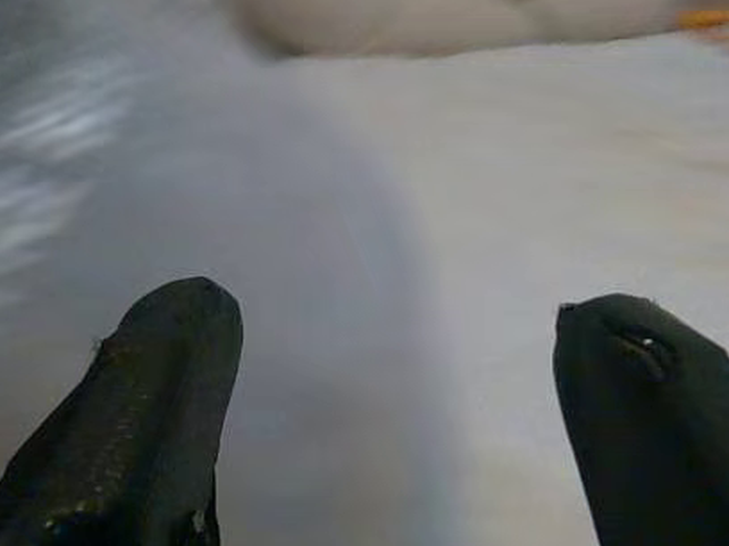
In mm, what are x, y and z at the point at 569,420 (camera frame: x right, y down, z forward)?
(28, 20, 102)

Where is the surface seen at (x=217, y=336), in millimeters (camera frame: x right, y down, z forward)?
(-17, 8, 86)

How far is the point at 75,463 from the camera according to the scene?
6.2cm

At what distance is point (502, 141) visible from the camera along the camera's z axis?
80.0 centimetres

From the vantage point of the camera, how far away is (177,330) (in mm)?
81

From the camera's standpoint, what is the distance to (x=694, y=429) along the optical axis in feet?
0.226

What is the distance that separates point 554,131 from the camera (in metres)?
0.817

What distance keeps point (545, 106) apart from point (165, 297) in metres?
0.835

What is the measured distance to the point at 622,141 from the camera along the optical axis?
2.614 ft

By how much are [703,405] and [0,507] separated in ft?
0.211

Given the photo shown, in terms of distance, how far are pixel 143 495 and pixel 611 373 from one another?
5.3 cm

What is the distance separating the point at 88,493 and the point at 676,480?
5.4cm

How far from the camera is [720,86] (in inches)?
35.35

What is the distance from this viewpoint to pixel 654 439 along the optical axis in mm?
75

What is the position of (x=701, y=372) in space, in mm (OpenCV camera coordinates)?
(34, 10, 75)

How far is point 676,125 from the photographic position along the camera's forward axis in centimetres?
82.3

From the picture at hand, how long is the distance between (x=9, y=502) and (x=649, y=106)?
902mm
